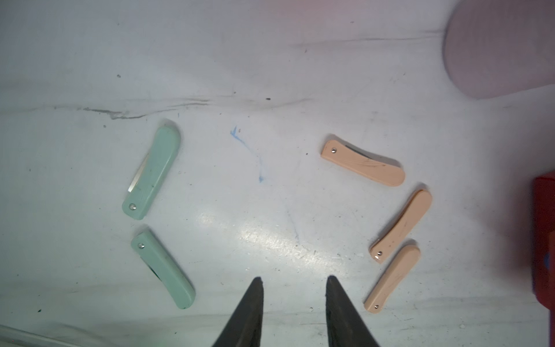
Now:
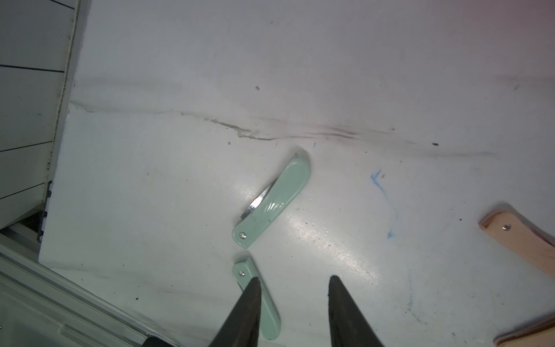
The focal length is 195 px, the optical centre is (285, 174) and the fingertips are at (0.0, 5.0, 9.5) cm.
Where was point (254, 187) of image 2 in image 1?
[135, 162]
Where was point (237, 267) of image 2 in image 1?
[135, 240]
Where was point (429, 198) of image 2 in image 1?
[279, 141]
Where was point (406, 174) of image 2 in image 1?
[256, 126]
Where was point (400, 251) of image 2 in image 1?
[273, 191]
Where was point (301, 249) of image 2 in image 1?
[193, 210]
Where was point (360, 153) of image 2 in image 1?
[216, 116]
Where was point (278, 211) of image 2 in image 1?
[158, 177]
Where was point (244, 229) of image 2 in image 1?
[133, 201]
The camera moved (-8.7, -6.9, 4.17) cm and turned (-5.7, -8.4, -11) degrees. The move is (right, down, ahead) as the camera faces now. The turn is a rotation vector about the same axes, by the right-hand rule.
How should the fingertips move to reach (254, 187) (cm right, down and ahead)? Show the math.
In image 1: (135, 162)
Lens distortion: small
Corrected for the turn = (135, 162) rotated by (5.7, 8.4, 11) degrees = (180, 121)
Parallax in x = 180 - 254 = -74 px
Pixels from centre = 180 - 285 = -105 px
Depth = (focal length * move right - pixels from centre * move ahead) / parallax = (195 * (-8.7) - (-105) * 4.17) / (-74) = (-1696.5 - (-437.85)) / (-74) = -1258.65 / (-74) = 17.0 cm
Right of the camera = (x - centre x) * depth / focal length = (254 - 285) * 17.0 / 195 = -2.7 cm
Down from the camera = (y - centre y) * depth / focal length = (187 - 174) * 17.0 / 195 = 1.1 cm
From the fingertips = (right, down, depth) - fingertips = (-2.7, 1.1, 17.0) - (0.0, 5.0, 9.5) = (-2.7, -3.9, 7.5) cm
Would the fingertips close on that exact spot? no
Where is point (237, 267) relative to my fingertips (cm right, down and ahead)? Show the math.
In image 1: (135, 240)
Lens distortion: small
Corrected for the turn = (135, 240) rotated by (5.7, 8.4, 11) degrees = (172, 190)
Parallax in y = 190 - 267 = -77 px
Pixels from centre = 190 - 174 = 16 px
Depth = (focal length * move down - pixels from centre * move ahead) / parallax = (195 * (-6.9) - 16 * 4.17) / (-77) = (-1345.5 - 66.72) / (-77) = -1412.22 / (-77) = 18.3 cm
Right of the camera ~ -4.5 cm
Down from the camera ~ 8.3 cm
From the fingertips = (right, down, depth) - fingertips = (-4.5, 8.3, 18.3) - (0.0, 5.0, 9.5) = (-4.5, 3.3, 8.8) cm
Would the fingertips close on that exact spot? no
